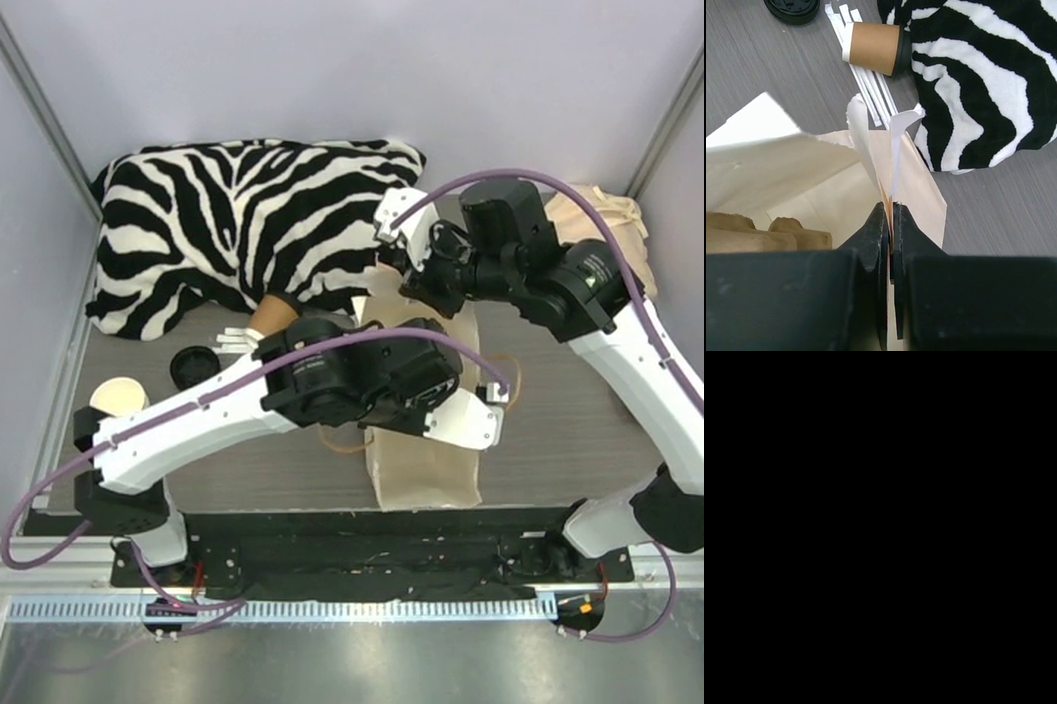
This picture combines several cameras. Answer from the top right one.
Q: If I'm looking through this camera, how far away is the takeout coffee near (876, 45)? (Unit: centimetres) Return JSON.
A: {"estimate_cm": 45}
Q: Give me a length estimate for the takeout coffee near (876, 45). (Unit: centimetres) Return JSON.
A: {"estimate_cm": 11}
